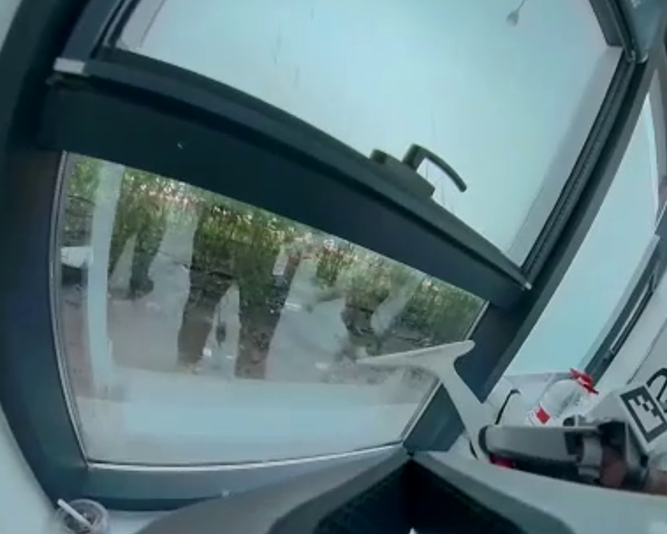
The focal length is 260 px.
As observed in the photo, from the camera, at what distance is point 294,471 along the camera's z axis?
56.8 cm

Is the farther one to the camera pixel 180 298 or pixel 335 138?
pixel 180 298

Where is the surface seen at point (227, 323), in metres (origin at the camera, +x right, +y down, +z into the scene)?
(-0.190, 0.094, 0.472)

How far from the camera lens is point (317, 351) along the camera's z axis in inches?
21.73

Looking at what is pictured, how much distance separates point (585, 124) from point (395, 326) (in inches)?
30.00

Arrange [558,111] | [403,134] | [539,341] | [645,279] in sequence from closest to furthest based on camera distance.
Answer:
[403,134] → [558,111] → [539,341] → [645,279]

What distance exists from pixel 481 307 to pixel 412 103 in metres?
0.563

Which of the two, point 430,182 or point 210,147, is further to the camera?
point 430,182

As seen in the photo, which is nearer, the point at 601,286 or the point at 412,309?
the point at 412,309

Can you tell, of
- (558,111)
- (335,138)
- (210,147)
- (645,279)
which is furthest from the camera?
(645,279)

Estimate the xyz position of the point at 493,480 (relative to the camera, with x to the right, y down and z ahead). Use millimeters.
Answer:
(47, 67, 56)

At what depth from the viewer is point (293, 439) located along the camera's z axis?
0.610 metres

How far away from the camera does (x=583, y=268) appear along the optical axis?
74.4 cm

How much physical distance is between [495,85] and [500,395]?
2.705 ft

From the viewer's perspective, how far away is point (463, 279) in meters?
0.487

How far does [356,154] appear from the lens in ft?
1.152

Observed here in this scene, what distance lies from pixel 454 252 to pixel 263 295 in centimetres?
35.0

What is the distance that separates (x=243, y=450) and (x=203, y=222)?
0.521 metres

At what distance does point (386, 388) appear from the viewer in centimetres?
66.7

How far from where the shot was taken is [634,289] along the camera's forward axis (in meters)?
1.137

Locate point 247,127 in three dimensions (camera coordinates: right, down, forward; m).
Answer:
(-0.095, -0.147, 0.284)

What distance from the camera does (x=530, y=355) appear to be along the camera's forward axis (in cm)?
83.1

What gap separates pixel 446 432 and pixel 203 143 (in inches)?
34.80
